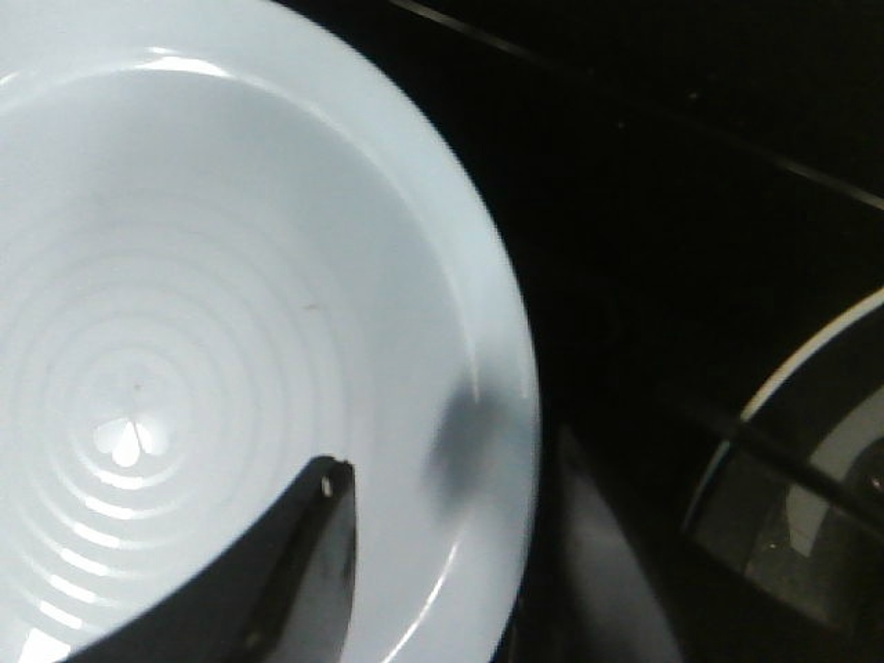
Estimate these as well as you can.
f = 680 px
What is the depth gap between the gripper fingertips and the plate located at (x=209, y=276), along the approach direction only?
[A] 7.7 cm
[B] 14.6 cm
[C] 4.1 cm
[C] 4.1 cm

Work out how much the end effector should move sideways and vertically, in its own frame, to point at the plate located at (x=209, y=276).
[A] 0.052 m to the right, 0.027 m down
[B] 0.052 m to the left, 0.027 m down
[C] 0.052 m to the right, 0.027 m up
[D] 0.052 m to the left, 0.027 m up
[D] 0.052 m to the left, 0.027 m up

